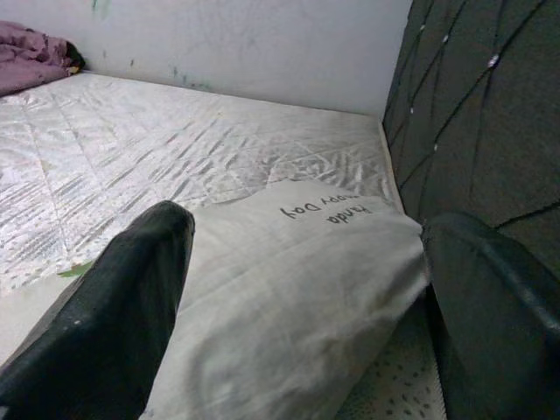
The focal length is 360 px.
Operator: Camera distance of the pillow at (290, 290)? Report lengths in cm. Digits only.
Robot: 35.7
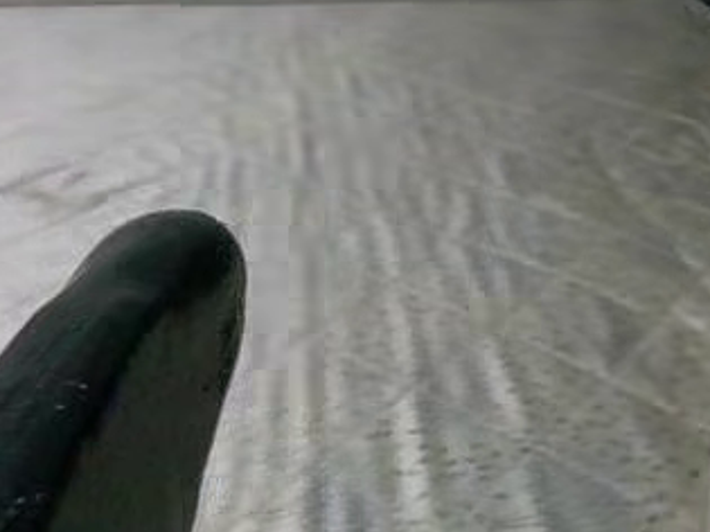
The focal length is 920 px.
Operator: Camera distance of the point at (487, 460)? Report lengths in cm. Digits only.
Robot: 58.5
